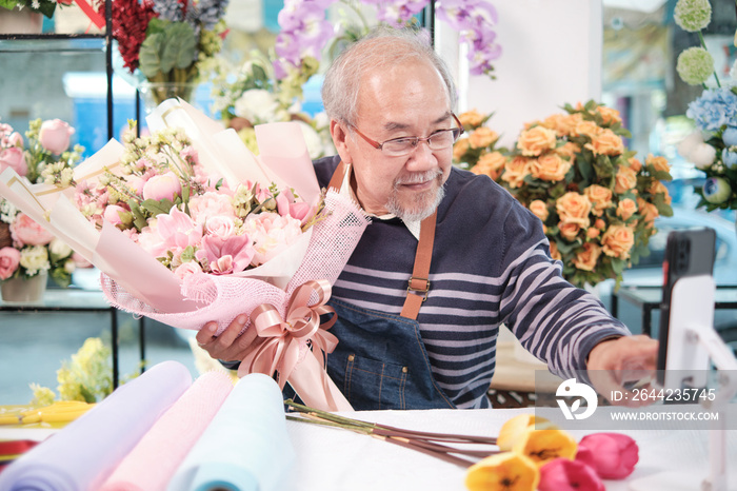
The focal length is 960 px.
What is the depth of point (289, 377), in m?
1.275
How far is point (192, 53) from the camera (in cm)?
192.5
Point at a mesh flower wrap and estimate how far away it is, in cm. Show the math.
Pixel: (252, 290)
Opposite edges: (115, 307), (367, 222)
Size in pixels = √((367 − 115)² + (307 − 222)²) = 266 px
Actual size ≈ 34.2 cm
Distance from the camera = focal length × actual size / size in pixels = 960 × 34.2 / 266 = 123.4 cm
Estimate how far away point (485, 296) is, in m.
1.454
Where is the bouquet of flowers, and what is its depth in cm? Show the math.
Pixel: (584, 190)
Opposite edges: (530, 124), (639, 255)
Size in pixels = √((639 − 530)² + (255 − 124)²) = 170 px
Actual size ≈ 32.5 cm
Distance from the camera = focal length × actual size / size in pixels = 960 × 32.5 / 170 = 183.5 cm
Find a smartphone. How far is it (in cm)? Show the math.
Pixel: (678, 268)
Opposite edges: (661, 386), (695, 230)
Size in pixels = √((695 − 661)² + (386 − 230)²) = 160 px
Actual size ≈ 14.9 cm
Distance from the camera = focal length × actual size / size in pixels = 960 × 14.9 / 160 = 89.4 cm
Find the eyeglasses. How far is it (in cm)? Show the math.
Pixel: (415, 140)
Opposite edges: (369, 143), (462, 133)
Size in pixels = √((462 − 369)² + (143 − 133)²) = 94 px
Actual size ≈ 13.7 cm
Distance from the camera = focal length × actual size / size in pixels = 960 × 13.7 / 94 = 139.9 cm
